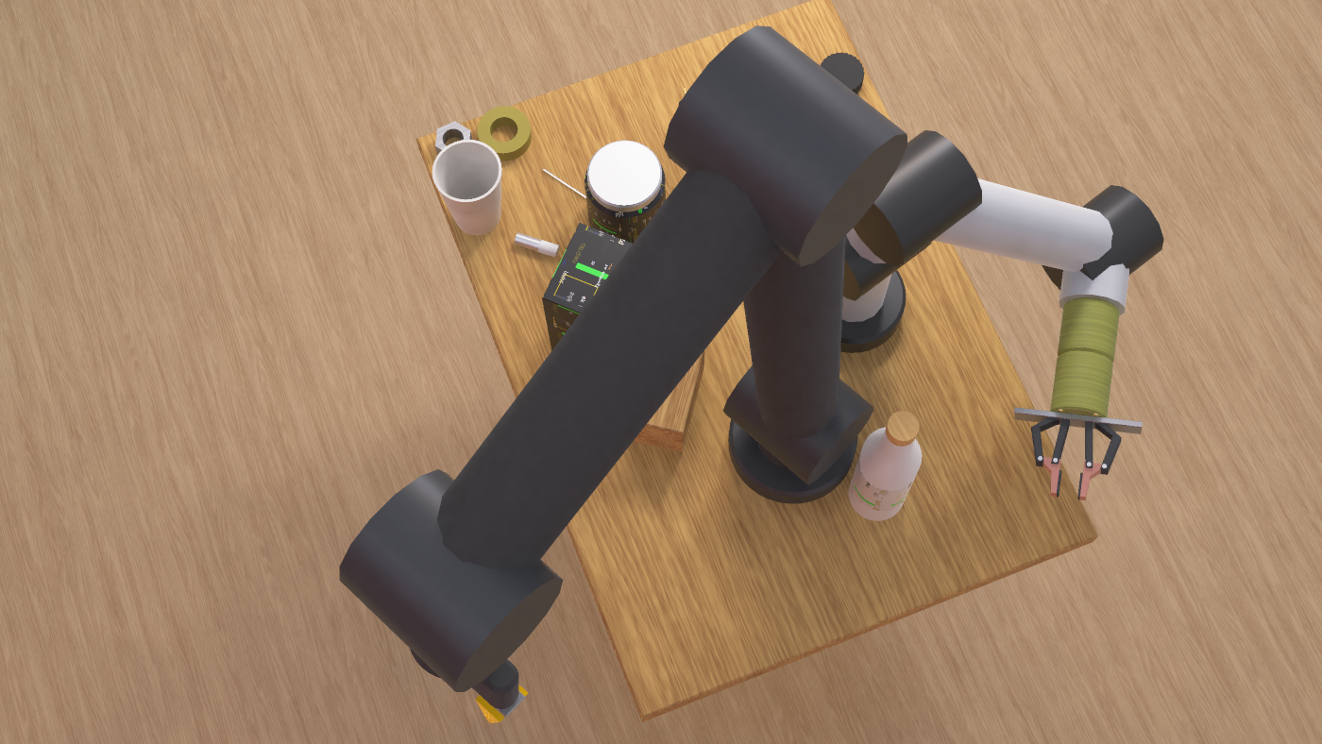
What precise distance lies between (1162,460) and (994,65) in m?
0.680

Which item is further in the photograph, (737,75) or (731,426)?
(731,426)

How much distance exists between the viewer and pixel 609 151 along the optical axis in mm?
1876

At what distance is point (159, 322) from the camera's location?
2.580 m

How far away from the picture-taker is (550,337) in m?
1.863

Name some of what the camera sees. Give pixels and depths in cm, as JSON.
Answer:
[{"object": "jar", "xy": [623, 189], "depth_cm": 186.0}]

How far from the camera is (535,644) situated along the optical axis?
241.0 centimetres

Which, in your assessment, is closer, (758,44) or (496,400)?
(758,44)

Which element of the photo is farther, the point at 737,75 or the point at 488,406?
the point at 488,406

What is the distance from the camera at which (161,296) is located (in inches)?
102.15

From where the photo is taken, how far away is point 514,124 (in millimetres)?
1997

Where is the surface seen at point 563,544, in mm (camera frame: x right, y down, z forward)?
(-139, 245, 2459)

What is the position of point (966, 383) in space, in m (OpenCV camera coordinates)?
(0.335, 0.013, 1.894)

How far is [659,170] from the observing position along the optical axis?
186.7 cm

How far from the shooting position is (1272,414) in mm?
2518

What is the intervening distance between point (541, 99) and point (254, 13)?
3.075 feet

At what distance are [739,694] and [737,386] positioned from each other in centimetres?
78.0

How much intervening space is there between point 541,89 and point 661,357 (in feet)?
5.515
